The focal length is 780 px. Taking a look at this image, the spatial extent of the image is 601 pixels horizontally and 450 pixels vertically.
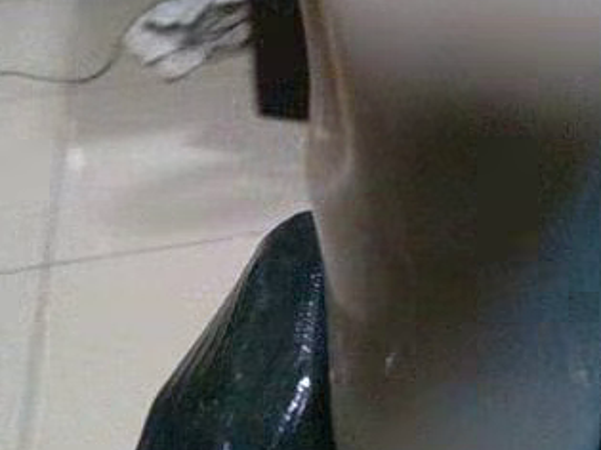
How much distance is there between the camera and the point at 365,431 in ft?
0.195

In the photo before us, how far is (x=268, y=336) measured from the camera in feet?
0.209

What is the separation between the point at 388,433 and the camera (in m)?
0.058

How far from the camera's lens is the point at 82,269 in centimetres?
106.0

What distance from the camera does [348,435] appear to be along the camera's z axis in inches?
2.40

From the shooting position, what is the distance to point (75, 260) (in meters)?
1.077

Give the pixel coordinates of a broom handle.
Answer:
[537, 92]
